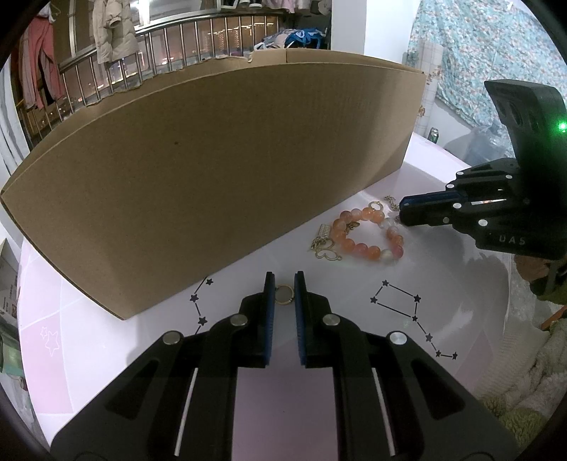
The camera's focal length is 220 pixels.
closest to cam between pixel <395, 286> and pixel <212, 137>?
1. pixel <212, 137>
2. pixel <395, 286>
1

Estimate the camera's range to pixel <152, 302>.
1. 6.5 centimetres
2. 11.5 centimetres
2

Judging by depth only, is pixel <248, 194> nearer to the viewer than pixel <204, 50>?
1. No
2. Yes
2

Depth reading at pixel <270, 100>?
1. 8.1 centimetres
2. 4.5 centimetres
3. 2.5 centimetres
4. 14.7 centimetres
1

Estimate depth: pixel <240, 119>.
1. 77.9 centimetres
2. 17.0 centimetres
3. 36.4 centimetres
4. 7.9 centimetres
4

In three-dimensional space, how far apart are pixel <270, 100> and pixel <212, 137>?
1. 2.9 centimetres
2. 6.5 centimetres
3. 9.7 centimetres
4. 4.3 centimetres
1

